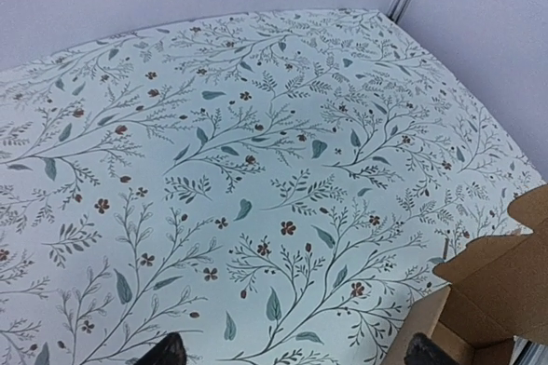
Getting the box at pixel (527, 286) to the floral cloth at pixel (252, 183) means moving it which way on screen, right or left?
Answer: Left
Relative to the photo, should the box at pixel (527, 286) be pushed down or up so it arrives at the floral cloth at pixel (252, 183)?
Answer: Up
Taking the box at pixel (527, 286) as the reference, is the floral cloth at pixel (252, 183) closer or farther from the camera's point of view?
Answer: Farther
